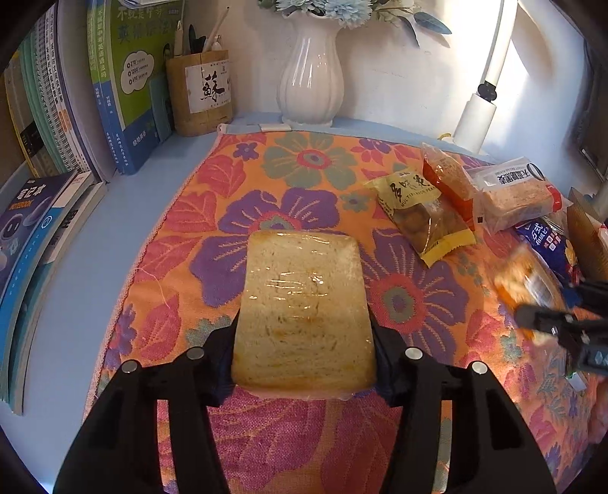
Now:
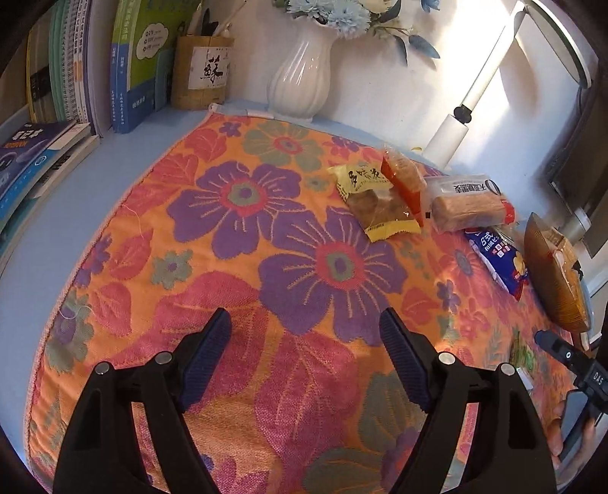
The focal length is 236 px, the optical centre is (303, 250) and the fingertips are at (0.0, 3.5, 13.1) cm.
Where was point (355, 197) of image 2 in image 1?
[403, 214]
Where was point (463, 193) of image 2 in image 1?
[508, 184]
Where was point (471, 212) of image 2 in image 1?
[520, 205]
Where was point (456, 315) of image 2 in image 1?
[518, 330]
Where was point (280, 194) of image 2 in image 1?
[317, 225]
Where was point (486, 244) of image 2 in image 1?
[537, 238]
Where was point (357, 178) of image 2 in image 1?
[401, 191]
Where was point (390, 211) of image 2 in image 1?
[443, 225]
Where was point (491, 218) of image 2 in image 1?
[540, 209]
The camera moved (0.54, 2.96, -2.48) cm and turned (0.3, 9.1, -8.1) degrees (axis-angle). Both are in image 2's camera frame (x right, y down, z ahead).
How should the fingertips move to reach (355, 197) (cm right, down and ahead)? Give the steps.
Match in image 1: (403, 214)
Lens distortion: small
Without the rotation = (403, 214) rotated by (-0.3, -9.1, 8.1) degrees = (365, 228)
Parallax in y = 228 - 197 = 31 px
Pixels from centre = 228 - 250 = -22 px
Depth = (focal length * move down - pixels from centre * move ahead) / parallax = (236 * 2.96 - (-22) * (-2.48)) / 31 = (698.56 - 54.56) / 31 = 644 / 31 = 20.8 cm
Right of the camera ~ 4.7 cm
Down from the camera ~ -4.8 cm
Offset = (right, down, depth) - fingertips = (4.7, -4.8, 20.8) - (0.0, 3.5, 13.1) = (4.7, -8.3, 7.7) cm
Would the fingertips close on that exact spot? no
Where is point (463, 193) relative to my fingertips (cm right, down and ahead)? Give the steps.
Match in image 1: (508, 184)
Lens distortion: too large to triangulate
Estimated depth ~ 24.1 cm
Right of the camera ~ 20.1 cm
Down from the camera ~ -7.1 cm
Offset = (right, down, depth) - fingertips = (20.1, -7.1, 24.1) - (0.0, 3.5, 13.1) = (20.1, -10.6, 11.0) cm
Would the fingertips close on that exact spot? no
